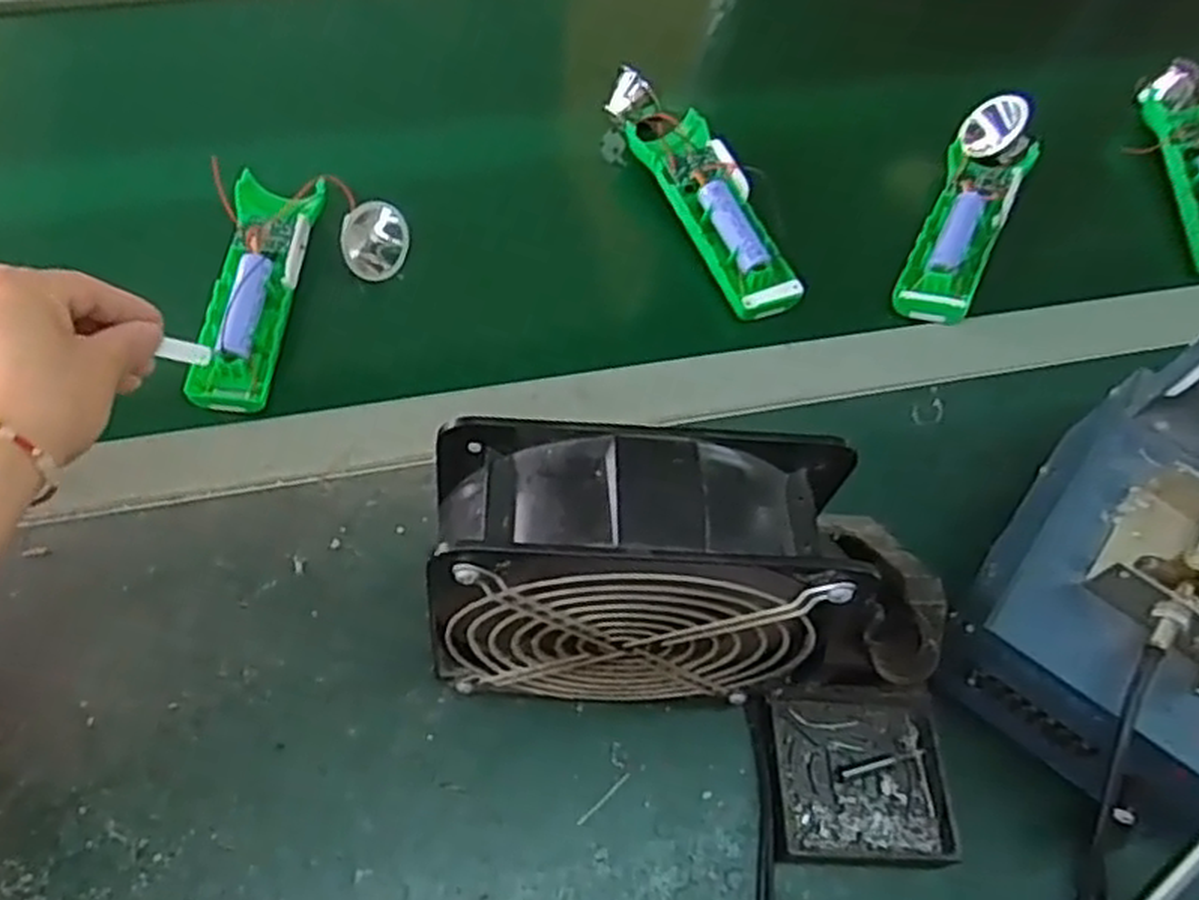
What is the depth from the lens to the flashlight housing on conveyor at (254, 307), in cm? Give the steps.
Opposite edges: (279, 195), (224, 412)
True span across the view ≈ 12.8 cm
Span in the image = √((279 − 224)² + (412 − 195)²) = 224 px
Focal length ≈ 880 px
Distance from the camera = focal length × true span / span in the image = 880 × 12.8 / 224 = 50.3 cm
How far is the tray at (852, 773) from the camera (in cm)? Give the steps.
Opposite edges: (776, 791), (948, 793)
True span across the view ≈ 7.7 cm
Span in the image = √((948 − 776)² + (793 − 791)²) = 172 px
Distance from the camera = focal length × true span / span in the image = 880 × 7.7 / 172 = 39.4 cm
